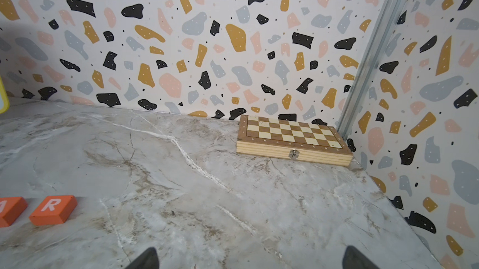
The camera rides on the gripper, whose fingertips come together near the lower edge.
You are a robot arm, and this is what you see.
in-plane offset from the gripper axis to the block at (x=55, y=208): 9.2 inches left, 2.7 inches down
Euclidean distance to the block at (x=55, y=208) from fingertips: 10.5 inches
